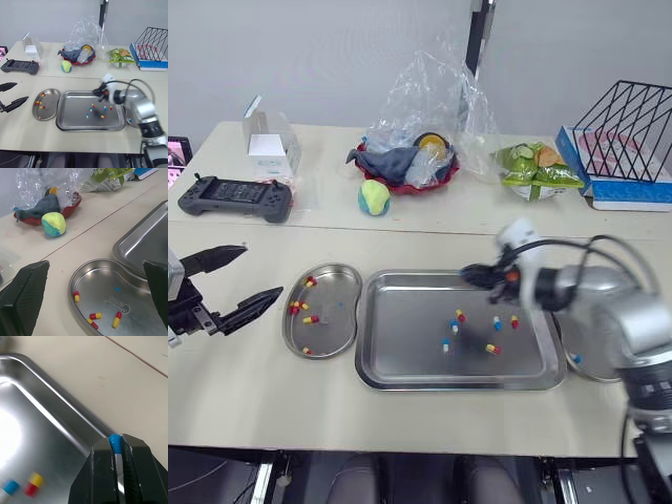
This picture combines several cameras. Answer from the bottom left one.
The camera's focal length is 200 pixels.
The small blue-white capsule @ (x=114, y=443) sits 0.090 meters from the camera.
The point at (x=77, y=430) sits 0.197 meters from the camera.
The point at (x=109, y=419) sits 0.204 meters from the camera.
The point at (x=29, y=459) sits 0.191 meters from the camera.
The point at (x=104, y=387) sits 0.234 meters from the camera.
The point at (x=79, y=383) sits 0.240 meters from the camera.
